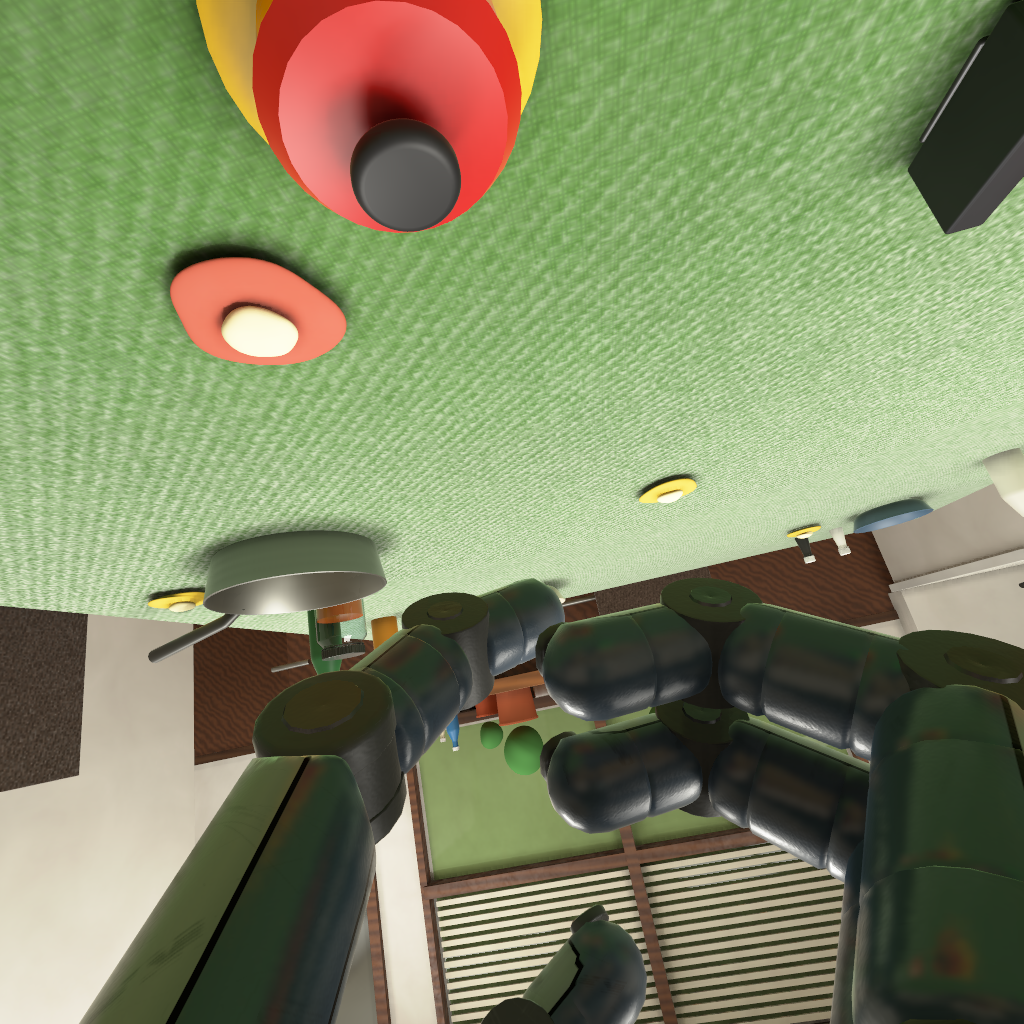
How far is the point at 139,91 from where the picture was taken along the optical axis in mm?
193

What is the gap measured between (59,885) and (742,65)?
230.7 cm

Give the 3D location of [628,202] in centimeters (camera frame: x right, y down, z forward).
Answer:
(6.4, -17.0, 28.4)

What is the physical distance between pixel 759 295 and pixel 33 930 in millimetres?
2247

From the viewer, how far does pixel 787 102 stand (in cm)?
24.8

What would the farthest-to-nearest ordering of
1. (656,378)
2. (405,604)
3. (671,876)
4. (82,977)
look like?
1. (671,876)
2. (82,977)
3. (405,604)
4. (656,378)

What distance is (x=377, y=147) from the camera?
0.510ft

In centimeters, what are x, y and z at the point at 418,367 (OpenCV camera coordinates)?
(-7.0, -10.8, 38.6)

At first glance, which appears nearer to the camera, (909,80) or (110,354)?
(909,80)

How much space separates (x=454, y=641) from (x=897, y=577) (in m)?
3.292

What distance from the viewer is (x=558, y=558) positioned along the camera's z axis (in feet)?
3.727

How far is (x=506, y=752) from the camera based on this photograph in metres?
2.277

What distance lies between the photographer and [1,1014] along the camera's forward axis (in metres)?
1.310

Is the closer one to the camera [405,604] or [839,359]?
[839,359]

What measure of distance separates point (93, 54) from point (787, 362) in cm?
51.7

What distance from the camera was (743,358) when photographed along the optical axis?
0.470 m

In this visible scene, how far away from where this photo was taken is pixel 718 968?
246.3 centimetres

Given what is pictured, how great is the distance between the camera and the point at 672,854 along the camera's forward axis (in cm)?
258.0

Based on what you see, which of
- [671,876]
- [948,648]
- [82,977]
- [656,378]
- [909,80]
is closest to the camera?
[948,648]

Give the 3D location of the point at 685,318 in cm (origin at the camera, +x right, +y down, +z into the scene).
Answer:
(13.3, -14.8, 39.5)

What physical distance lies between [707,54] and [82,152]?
262 millimetres

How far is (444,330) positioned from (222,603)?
592mm
